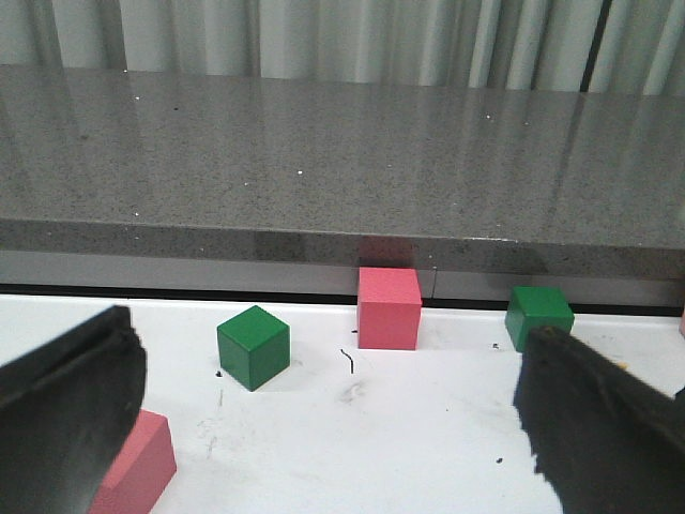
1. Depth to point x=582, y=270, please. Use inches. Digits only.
22.3
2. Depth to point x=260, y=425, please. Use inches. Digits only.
17.6
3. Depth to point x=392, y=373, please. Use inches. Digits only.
20.0
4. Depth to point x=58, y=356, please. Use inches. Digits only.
2.9
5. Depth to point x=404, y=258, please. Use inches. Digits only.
22.1
